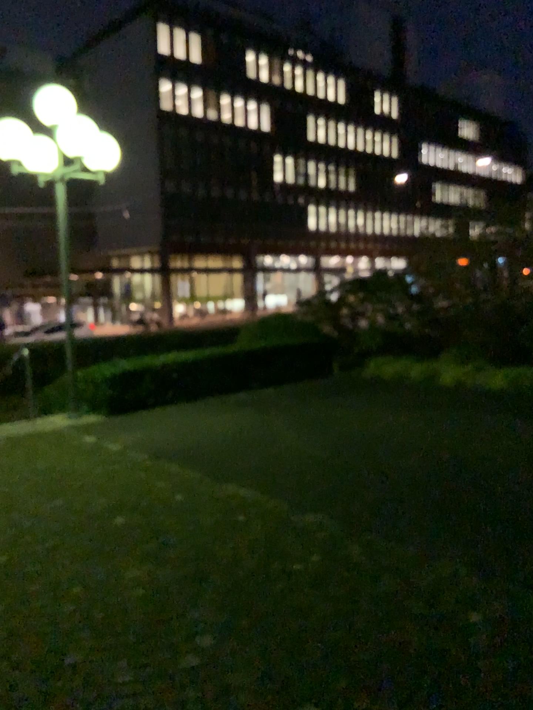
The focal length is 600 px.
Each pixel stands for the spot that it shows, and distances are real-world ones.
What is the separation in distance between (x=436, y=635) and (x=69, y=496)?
121 inches

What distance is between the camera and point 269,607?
9.76 feet

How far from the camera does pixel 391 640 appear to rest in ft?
8.73

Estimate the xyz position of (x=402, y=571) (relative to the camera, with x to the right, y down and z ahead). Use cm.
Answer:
(75, 123, 331)

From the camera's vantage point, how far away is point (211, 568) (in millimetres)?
3422

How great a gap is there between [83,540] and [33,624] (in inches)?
37.8

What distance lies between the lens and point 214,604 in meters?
3.02

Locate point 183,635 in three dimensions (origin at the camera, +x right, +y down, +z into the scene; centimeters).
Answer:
(-37, 132, 275)

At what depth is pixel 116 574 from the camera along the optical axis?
3.37 m

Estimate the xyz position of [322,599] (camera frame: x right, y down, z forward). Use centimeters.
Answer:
(29, 127, 305)

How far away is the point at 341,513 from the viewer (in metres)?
4.22

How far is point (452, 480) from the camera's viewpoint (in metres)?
4.82

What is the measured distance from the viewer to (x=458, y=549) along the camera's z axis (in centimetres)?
359

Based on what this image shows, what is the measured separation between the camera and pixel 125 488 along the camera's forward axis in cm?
489
